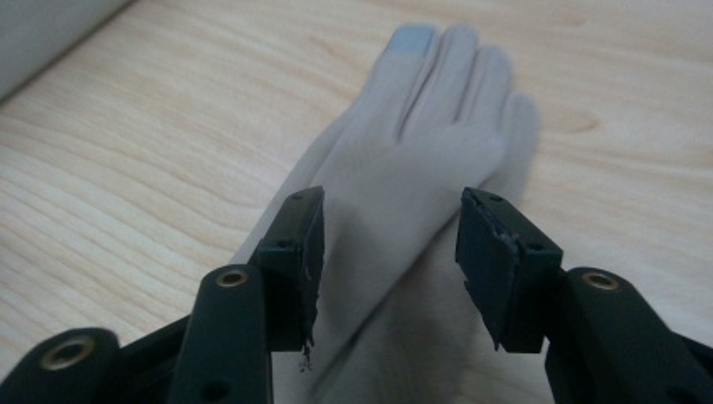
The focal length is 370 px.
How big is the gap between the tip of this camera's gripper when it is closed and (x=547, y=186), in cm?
7.0

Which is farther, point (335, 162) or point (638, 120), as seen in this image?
point (638, 120)

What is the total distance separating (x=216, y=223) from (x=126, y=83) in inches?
4.04

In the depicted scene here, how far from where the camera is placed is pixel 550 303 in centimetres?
7.0

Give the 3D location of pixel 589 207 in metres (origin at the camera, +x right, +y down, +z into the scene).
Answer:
(0.085, 0.002, 0.132)

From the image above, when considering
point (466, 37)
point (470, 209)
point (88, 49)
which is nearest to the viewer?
point (470, 209)

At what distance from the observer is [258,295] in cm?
6.1

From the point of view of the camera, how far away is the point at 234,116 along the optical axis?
0.168 m

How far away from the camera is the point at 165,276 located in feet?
0.433

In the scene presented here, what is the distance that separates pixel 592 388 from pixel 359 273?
5.5 centimetres

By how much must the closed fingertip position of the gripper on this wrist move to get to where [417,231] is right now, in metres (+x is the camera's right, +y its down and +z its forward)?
(0.009, 0.002, -0.010)

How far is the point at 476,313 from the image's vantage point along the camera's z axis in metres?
0.116

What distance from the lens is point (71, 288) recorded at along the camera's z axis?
133mm

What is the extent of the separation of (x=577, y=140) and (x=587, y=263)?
0.053 metres

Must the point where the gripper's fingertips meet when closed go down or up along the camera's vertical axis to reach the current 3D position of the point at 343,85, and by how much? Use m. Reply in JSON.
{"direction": "up", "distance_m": 0.062}

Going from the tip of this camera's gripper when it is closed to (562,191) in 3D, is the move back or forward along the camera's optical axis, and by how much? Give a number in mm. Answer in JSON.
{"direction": "forward", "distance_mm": 24}

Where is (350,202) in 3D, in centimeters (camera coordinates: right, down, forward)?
(-0.1, 0.0, 10.1)

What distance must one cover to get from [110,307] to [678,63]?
254 millimetres

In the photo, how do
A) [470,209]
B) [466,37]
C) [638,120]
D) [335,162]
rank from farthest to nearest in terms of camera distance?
[466,37]
[638,120]
[335,162]
[470,209]

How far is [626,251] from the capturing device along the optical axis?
4.84 inches

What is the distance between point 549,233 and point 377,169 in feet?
0.223

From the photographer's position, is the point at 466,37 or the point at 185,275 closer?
the point at 185,275

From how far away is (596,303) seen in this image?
0.061 meters

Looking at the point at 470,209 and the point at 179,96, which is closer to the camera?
the point at 470,209

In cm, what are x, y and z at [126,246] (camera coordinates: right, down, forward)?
(-8.8, 1.7, 13.9)

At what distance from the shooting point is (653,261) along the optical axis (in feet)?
0.396

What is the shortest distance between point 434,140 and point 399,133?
13mm
